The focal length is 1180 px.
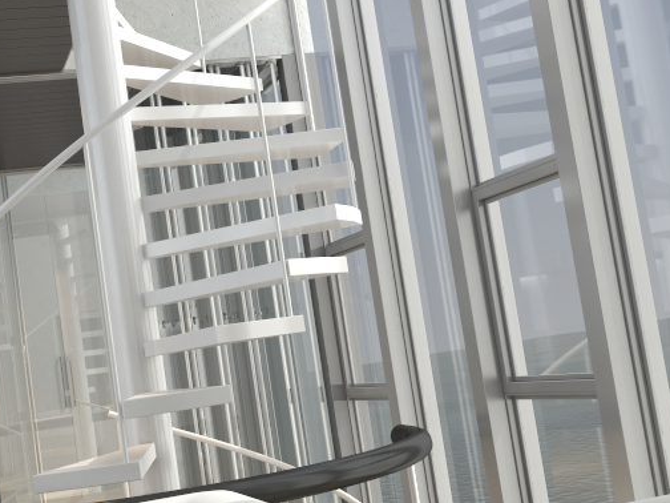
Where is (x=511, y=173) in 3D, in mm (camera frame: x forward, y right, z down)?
(4469, 658, -293)

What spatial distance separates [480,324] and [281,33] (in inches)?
99.2

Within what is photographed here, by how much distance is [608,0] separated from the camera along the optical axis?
3.77m

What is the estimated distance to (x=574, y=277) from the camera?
4147mm

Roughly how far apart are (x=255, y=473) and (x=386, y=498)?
748 millimetres

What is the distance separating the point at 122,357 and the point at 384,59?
1.85 meters

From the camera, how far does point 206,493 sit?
3.39 meters

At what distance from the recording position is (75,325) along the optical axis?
341 inches

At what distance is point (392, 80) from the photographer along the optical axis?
5.41 m

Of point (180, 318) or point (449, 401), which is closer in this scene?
point (449, 401)

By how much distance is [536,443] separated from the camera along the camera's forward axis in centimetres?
454

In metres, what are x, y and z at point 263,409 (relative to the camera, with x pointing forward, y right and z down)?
(6.28, -0.38, 0.84)

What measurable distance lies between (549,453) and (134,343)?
167 centimetres

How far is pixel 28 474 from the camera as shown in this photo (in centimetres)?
844

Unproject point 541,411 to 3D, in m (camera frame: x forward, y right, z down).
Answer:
(4.48, 0.77, 0.60)

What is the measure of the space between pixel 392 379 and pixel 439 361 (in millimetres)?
324

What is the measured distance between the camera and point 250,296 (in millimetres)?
6315

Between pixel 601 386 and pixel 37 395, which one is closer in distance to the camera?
pixel 601 386

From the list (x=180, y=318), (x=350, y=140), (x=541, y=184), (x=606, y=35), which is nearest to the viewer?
(x=606, y=35)

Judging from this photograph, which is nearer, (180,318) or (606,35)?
(606,35)

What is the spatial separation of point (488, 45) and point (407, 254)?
127 centimetres

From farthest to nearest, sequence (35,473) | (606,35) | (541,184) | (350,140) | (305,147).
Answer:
(35,473), (350,140), (305,147), (541,184), (606,35)

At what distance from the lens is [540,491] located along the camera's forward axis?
4.56 meters
